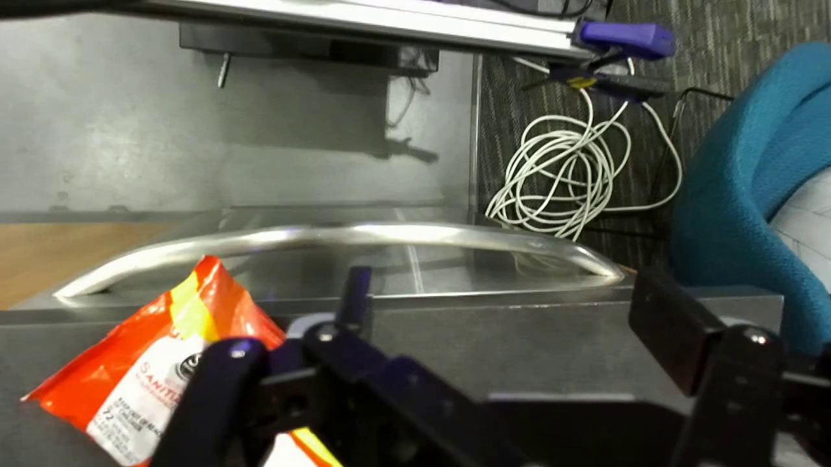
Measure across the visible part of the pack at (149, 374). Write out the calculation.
True size ≈ 14.3 cm
Edges: (83, 432), (246, 291)
Apparent size = √((246 − 83)² + (432 − 291)²) = 216 px
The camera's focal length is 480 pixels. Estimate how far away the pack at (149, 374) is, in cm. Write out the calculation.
Depth = focal length × true size / apparent size = 480 × 14.3 / 216 = 31.8 cm
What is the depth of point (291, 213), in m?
1.253
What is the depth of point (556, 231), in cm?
137.4
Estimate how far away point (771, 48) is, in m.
1.518
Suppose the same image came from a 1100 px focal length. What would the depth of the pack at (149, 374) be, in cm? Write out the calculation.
Depth = focal length × true size / apparent size = 1100 × 14.3 / 216 = 72.8 cm
